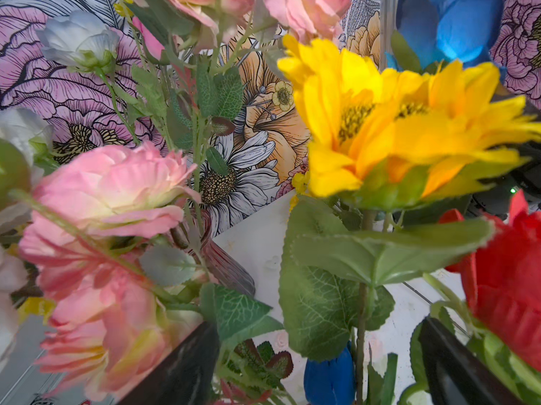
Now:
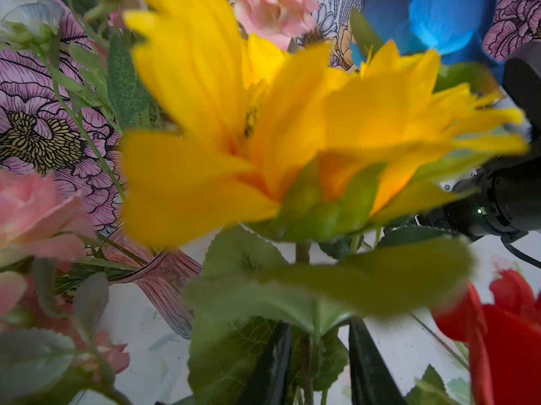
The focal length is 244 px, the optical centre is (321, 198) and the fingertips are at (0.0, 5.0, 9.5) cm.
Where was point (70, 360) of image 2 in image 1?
[193, 271]
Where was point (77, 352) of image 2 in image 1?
[195, 267]
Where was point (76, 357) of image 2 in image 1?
[195, 271]
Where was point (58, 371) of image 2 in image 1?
[186, 277]
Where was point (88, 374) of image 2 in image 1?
[200, 284]
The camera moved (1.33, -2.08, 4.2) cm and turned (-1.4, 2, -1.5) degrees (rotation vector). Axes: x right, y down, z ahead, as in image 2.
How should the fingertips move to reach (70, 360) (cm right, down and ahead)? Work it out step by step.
In image 1: (193, 271)
Lens distortion: small
With the camera's turn undone = (193, 271) rotated by (1.4, -2, 1.5) degrees = (181, 262)
Disparity in x = 181 − 70 = 111 px
Pixels from centre = 181 − 321 = -140 px
Depth = (focal length × move right − pixels from centre × move ahead) ÷ disparity = (244 × 1.33 − (-140) × 4.2) ÷ 111 = (324.52 − (-588)) ÷ 111 = 912.52 ÷ 111 = 8.2 cm
Right of the camera ≈ -8.5 cm
Down from the camera ≈ 5.2 cm
From the fingertips = (right, down, depth) − fingertips = (-8.5, 5.2, 8.2) − (0.0, 5.0, 9.5) = (-8.5, 0.2, -1.3) cm
Between the fingers? no
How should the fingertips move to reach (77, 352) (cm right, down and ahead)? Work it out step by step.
In image 1: (195, 267)
Lens distortion: small
With the camera's turn undone = (195, 267) rotated by (1.4, -2, 1.5) degrees = (183, 258)
Disparity in x = 183 − 77 = 106 px
Pixels from centre = 183 − 321 = -138 px
Depth = (focal length × move right − pixels from centre × move ahead) ÷ disparity = (244 × 1.33 − (-138) × 4.2) ÷ 106 = (324.52 − (-579.6)) ÷ 106 = 904.12 ÷ 106 = 8.5 cm
Right of the camera ≈ -8.6 cm
Down from the camera ≈ 5.1 cm
From the fingertips = (right, down, depth) − fingertips = (-8.6, 5.1, 8.5) − (0.0, 5.0, 9.5) = (-8.6, 0.1, -1.0) cm
Between the fingers? no
